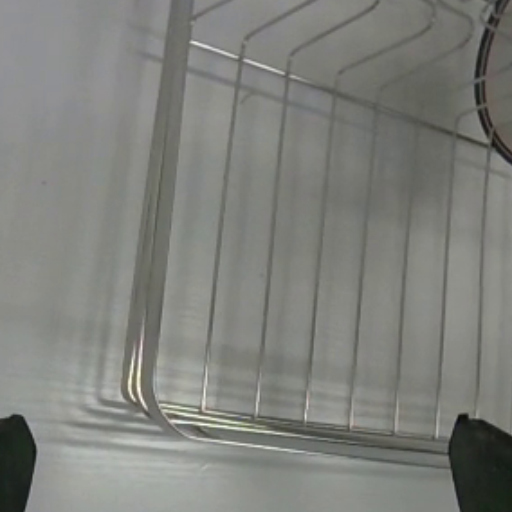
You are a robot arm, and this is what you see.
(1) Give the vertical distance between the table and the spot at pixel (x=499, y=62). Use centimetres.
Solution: 6.3 cm
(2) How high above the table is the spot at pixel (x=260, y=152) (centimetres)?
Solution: 0.0 cm
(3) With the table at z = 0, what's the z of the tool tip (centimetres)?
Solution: 21.5 cm
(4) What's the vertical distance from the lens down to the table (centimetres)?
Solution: 35.3 cm
